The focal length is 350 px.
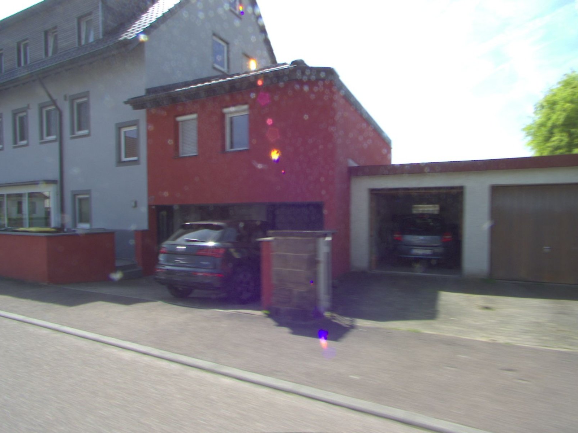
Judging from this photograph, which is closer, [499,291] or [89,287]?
[499,291]

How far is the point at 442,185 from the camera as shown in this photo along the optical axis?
8.45m

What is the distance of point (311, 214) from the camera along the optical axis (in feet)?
35.5

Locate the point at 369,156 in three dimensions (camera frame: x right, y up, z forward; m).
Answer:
(2.55, 1.84, 11.24)

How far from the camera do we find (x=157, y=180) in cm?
1093

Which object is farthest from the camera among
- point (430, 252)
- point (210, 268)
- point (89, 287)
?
point (430, 252)

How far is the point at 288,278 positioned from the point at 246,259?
6.21 feet

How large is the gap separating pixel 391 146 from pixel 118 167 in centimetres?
1072

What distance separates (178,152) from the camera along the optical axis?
35.0 ft

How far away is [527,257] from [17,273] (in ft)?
41.1

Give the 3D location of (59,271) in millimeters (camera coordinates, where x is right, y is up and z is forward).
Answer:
(-5645, -1294, 8794)

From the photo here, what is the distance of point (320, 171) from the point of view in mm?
8307

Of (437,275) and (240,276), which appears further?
(437,275)

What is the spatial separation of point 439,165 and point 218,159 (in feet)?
18.6

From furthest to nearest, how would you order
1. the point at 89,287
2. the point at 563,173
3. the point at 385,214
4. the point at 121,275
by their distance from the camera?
1. the point at 385,214
2. the point at 121,275
3. the point at 89,287
4. the point at 563,173

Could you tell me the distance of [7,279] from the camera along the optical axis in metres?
9.17

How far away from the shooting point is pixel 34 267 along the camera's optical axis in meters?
8.91

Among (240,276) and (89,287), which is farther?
(89,287)

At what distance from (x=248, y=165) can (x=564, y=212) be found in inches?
288

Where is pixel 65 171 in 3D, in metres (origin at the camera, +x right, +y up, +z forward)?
(-8.18, 1.57, 13.13)

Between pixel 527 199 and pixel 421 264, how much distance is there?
3.49 metres

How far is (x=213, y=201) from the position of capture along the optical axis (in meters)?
9.85

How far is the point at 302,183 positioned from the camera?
8.56 m
